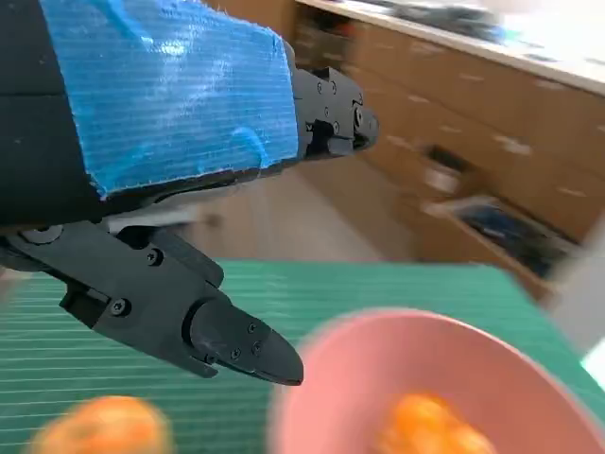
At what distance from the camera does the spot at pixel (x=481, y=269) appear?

19.9in.

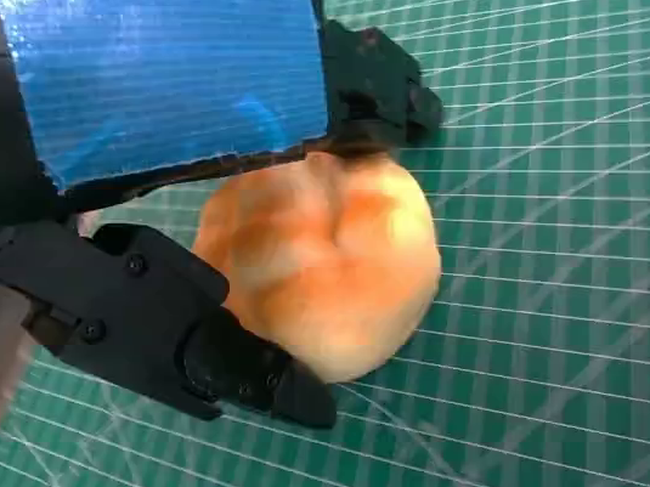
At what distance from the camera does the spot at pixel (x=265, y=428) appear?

5.9in.

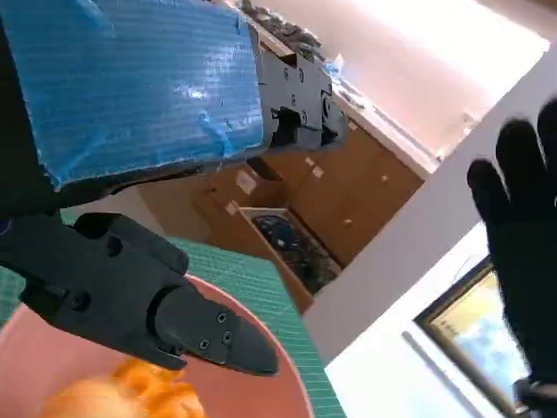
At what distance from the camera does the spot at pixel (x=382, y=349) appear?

41.5in.

